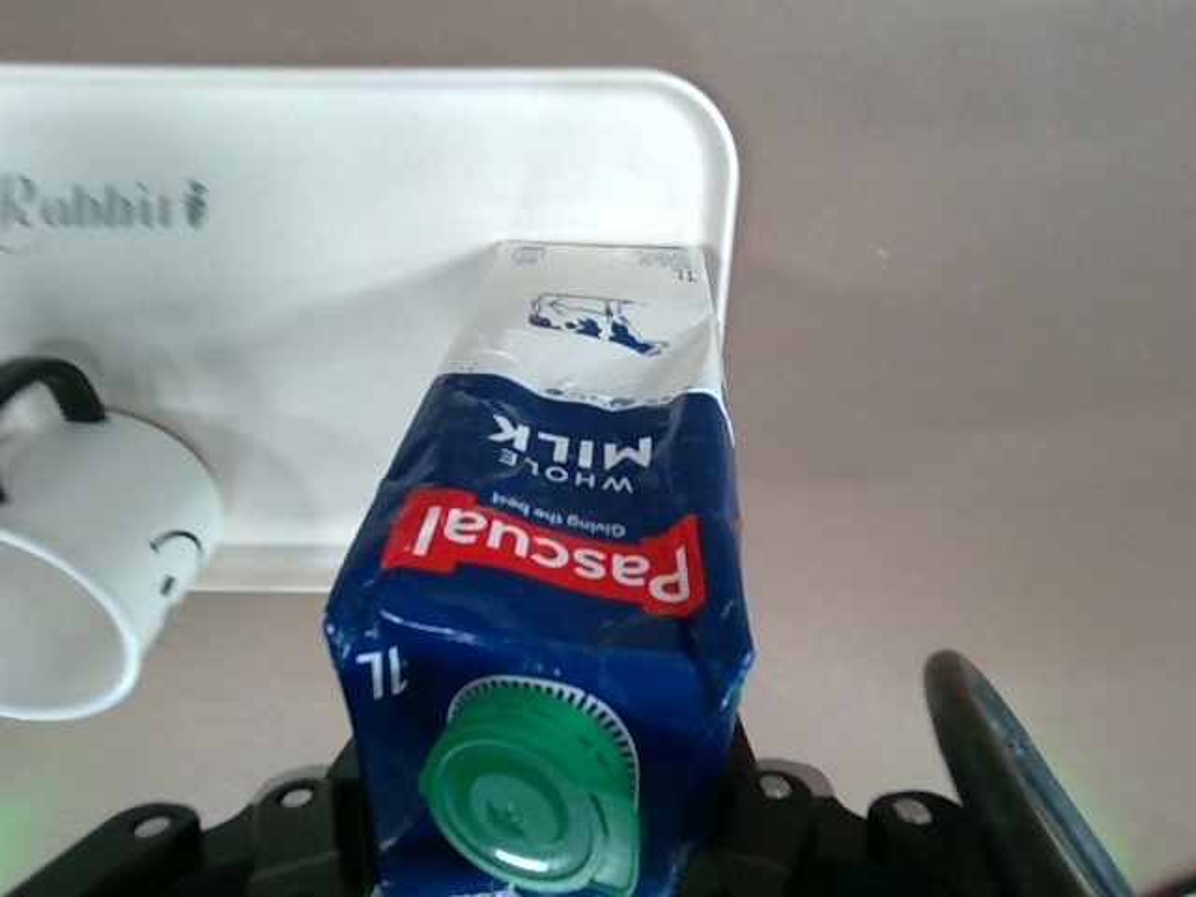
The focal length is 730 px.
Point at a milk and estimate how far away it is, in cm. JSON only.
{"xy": [563, 542], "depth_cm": 11.3}
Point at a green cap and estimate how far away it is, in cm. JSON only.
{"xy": [531, 793], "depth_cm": 9.6}
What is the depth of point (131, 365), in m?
0.29
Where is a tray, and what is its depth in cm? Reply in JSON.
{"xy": [374, 245], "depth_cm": 27.1}
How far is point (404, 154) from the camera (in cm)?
25.4
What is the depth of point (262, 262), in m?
0.27
